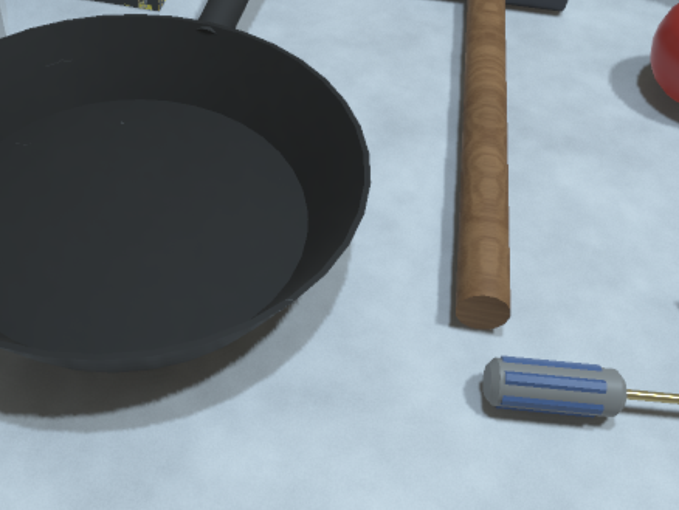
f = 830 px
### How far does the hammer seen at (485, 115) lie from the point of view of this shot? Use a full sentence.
The distance between the lens and the hammer seen at (485, 115) is 18.5 inches.

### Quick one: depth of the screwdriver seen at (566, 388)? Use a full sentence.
Measured from the camera, the screwdriver seen at (566, 388) is 14.2 inches away.

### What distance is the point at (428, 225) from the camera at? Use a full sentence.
As far as I can tell, the point at (428, 225) is 17.5 inches from the camera.

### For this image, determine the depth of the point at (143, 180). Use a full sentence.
The point at (143, 180) appears at a camera distance of 17.2 inches.

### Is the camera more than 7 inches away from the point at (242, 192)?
yes

